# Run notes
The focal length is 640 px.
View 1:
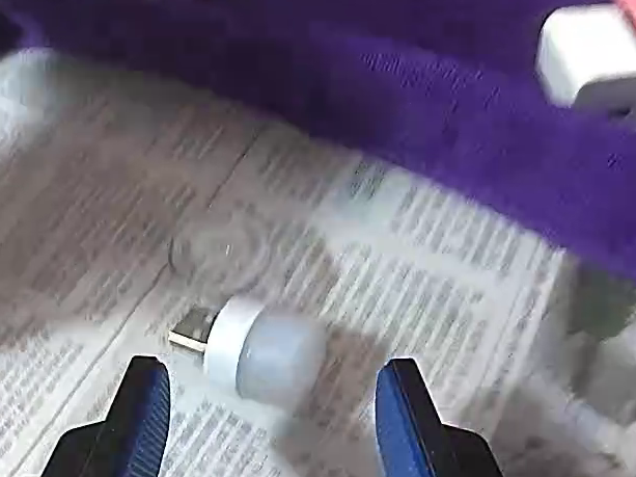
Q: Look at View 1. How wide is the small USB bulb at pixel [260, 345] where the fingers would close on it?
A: From the image, the width of the small USB bulb at pixel [260, 345] is estimated at 2.1 cm.
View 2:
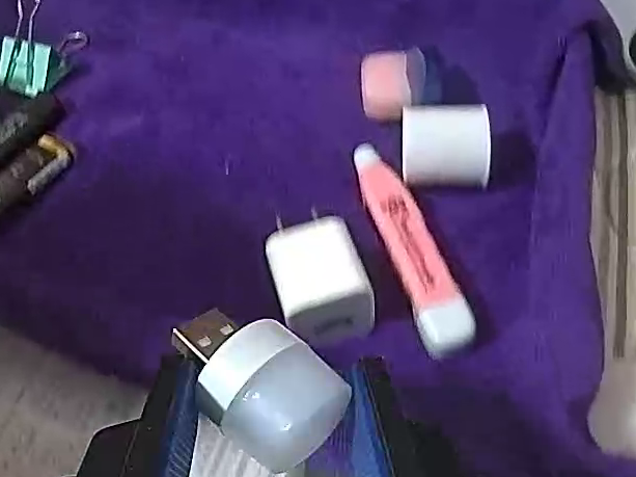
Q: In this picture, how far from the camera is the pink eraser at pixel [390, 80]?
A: The pink eraser at pixel [390, 80] appears at a camera distance of 25.3 cm.
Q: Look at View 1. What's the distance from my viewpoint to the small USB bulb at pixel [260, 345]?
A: The range from the camera to the small USB bulb at pixel [260, 345] is 13.5 cm.
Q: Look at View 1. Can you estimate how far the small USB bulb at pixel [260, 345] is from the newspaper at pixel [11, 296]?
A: Measured in 3D, the distance from the newspaper at pixel [11, 296] to the small USB bulb at pixel [260, 345] is 8.7 cm.
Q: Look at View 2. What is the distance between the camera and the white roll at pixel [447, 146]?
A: From where the picture was taken, the white roll at pixel [447, 146] is about 21.8 cm away.
